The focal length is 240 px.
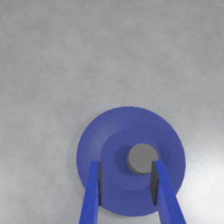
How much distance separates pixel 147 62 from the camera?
56.2 cm

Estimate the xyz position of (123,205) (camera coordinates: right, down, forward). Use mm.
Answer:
(20, 165, 417)

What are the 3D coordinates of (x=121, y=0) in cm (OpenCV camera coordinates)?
(2.6, -30.1, 63.5)

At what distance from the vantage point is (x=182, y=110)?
0.52 meters

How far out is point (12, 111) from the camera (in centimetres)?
48.3

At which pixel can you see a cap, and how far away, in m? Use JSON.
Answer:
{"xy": [141, 159], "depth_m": 0.435}

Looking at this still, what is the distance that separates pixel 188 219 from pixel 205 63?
0.36 meters

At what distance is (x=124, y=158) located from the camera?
46.1 cm

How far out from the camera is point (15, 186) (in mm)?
428

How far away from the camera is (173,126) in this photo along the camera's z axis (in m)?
0.50

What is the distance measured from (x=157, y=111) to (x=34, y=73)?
0.28m

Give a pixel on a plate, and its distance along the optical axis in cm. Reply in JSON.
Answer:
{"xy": [114, 150], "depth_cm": 46.6}

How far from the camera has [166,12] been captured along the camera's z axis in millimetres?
632

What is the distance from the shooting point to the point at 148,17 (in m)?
0.62

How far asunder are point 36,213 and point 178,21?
55.9cm
